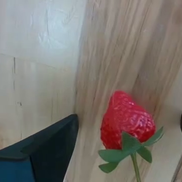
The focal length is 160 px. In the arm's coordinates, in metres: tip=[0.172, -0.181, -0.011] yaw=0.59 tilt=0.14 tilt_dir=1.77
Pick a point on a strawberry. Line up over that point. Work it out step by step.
Strawberry: pixel (127, 124)
Spot straight below the gripper: (128, 121)
Error right in the picture ≈ -0.004 m
Error up in the picture ≈ 0.009 m
Picture right, in the arm's axes = (cos(yaw), sin(yaw)) = (cos(0.59), sin(0.59)) = (0.831, 0.556)
Picture up, in the arm's axes = (-sin(yaw), cos(yaw)) = (-0.556, 0.831)
Move = error right × picture right + error up × picture up = -0.004 × (0.831, 0.556) + 0.009 × (-0.556, 0.831) = (-0.008, 0.005) m
New position = tip + move = (0.172, -0.181) + (-0.008, 0.005) = (0.164, -0.176) m
Length of the move = √((-0.008)² + 0.005²) = 0.009 m
Lined up before the move (within 0.02 m)? 0.009 < 0.02, so yes
